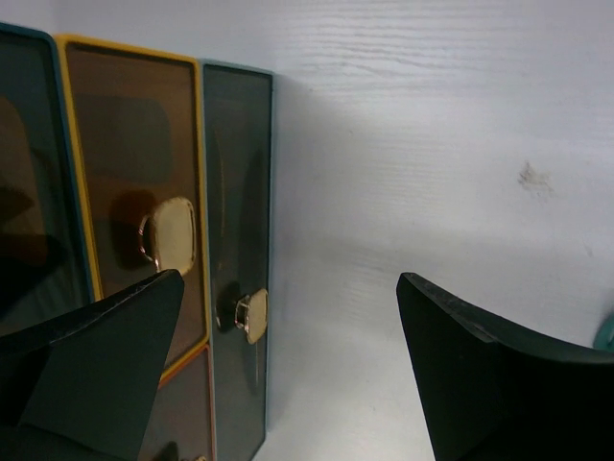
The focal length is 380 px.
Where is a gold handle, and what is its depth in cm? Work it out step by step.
Position in the image: (251, 315)
Endpoints: (235, 316), (267, 316)
Apparent span = 267 − 235 = 32 px
Real span ≈ 2.4 cm
Distance from the camera = focal length × real span ÷ apparent span = 380 × 2.4 ÷ 32 = 28.5 cm
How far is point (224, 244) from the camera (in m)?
0.236
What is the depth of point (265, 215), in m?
0.282
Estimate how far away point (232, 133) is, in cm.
22.5
